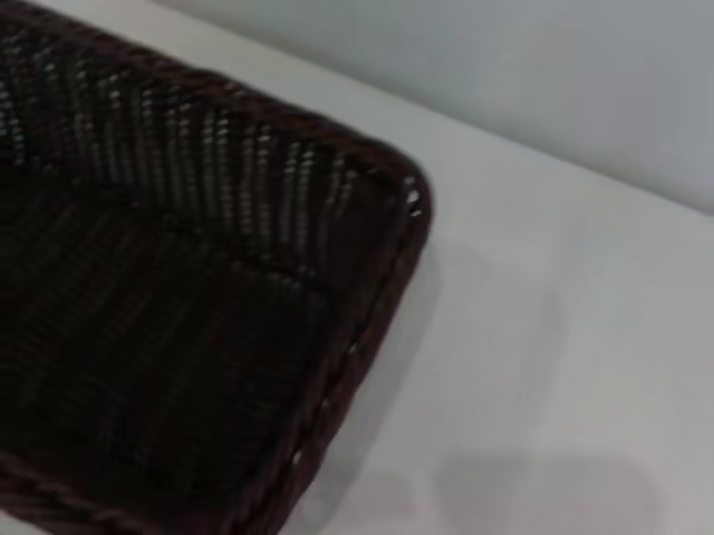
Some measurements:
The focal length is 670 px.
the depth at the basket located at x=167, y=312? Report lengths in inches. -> 15.3 inches
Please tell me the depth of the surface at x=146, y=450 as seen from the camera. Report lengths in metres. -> 0.348 metres
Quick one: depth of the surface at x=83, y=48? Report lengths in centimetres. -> 35.2 centimetres
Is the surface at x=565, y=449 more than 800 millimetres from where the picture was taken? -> nope
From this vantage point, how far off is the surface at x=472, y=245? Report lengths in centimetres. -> 43.5 centimetres
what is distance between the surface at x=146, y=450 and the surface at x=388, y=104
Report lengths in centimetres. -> 28.8 centimetres
